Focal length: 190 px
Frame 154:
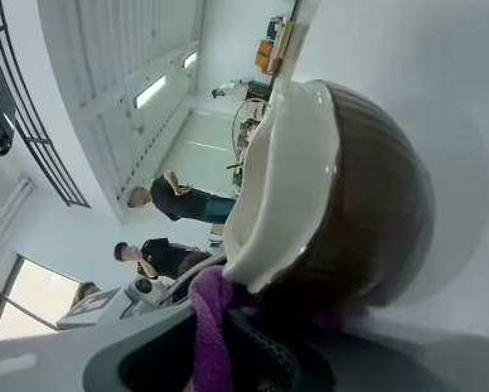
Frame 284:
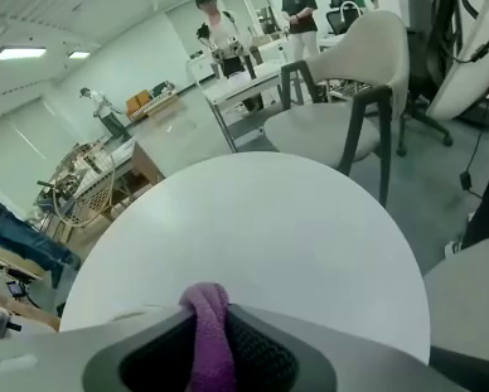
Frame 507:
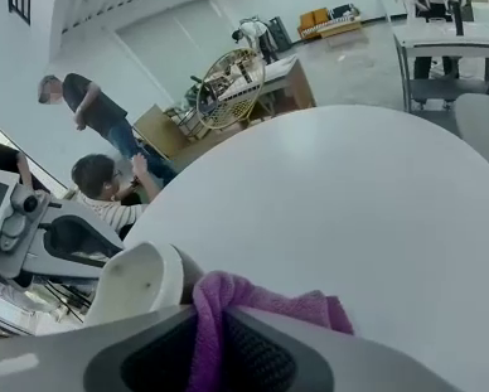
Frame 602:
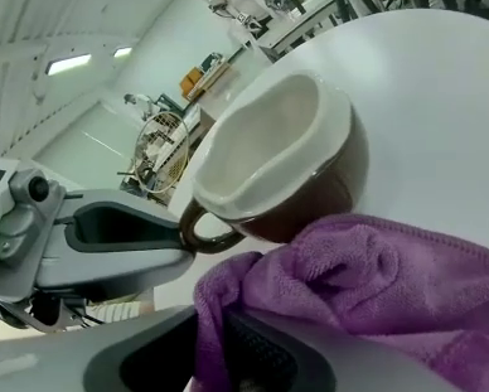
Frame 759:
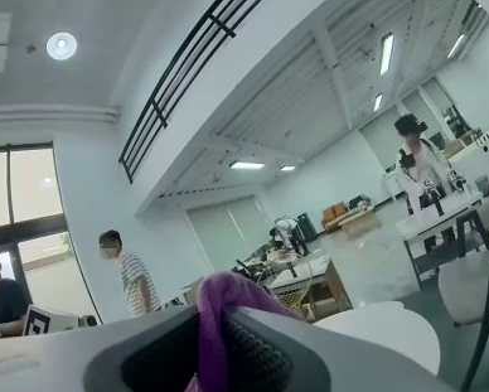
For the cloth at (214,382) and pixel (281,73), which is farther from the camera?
Pixel (281,73).
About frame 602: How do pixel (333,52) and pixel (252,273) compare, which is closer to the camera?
Pixel (252,273).
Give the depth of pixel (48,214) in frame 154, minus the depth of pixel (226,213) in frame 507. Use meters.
2.18 m.
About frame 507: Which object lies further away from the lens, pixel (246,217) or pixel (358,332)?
Pixel (246,217).
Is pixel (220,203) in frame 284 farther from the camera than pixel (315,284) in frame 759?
No.
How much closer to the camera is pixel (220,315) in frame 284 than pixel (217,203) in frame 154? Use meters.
2.02 m.
